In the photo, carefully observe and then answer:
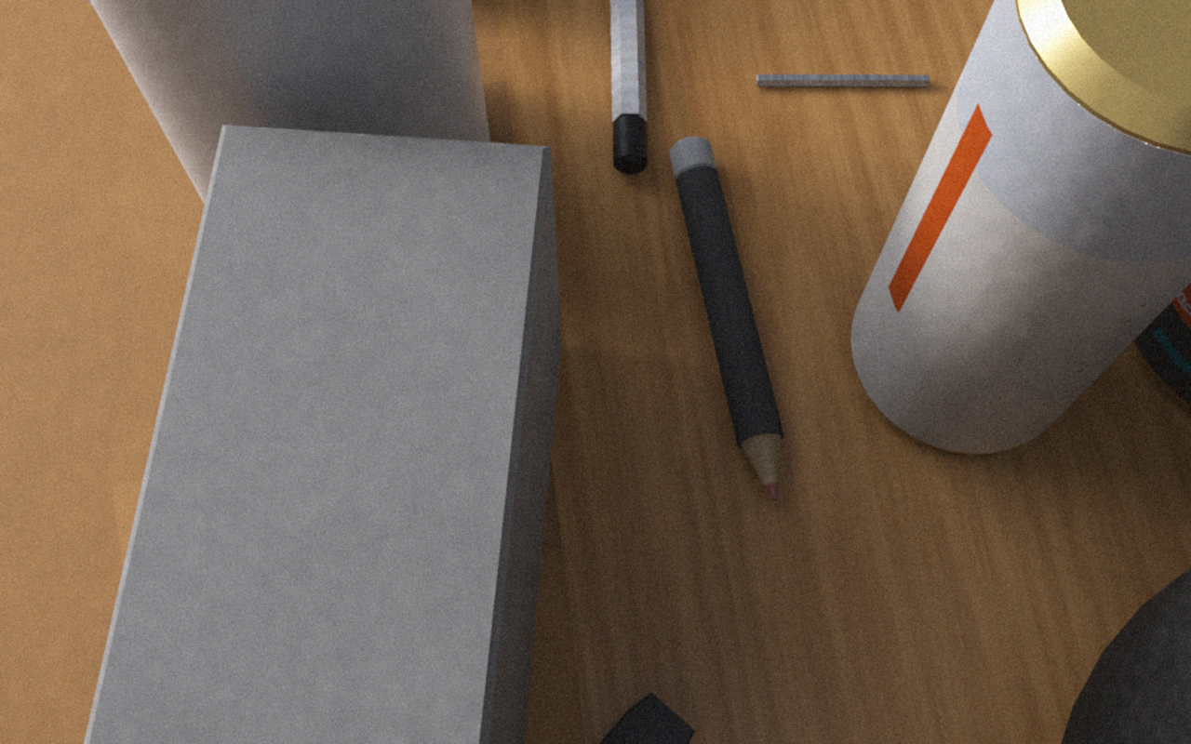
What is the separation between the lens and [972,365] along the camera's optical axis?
9.74 inches

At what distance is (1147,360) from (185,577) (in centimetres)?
22.1

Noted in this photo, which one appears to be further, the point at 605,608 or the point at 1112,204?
the point at 605,608

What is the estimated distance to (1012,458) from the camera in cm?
29.1

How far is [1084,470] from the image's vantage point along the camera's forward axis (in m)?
0.29

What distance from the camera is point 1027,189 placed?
19.6 cm

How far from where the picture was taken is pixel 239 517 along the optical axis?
19.5 cm

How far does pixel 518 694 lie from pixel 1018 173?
0.426ft

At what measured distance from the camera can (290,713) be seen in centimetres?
18.3

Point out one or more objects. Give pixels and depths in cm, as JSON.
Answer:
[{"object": "pen", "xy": [729, 309], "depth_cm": 29.4}]

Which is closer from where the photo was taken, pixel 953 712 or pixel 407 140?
pixel 407 140

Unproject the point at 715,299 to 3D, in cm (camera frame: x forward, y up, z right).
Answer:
(29.6, 1.7, 2.8)

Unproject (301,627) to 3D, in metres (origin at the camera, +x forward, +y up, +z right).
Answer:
(0.188, -0.038, -0.044)

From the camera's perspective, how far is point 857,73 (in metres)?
0.33

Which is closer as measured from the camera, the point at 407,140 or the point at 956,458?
the point at 407,140

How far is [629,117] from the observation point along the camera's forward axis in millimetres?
317

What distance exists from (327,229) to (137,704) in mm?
82

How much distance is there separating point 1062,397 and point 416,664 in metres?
0.15
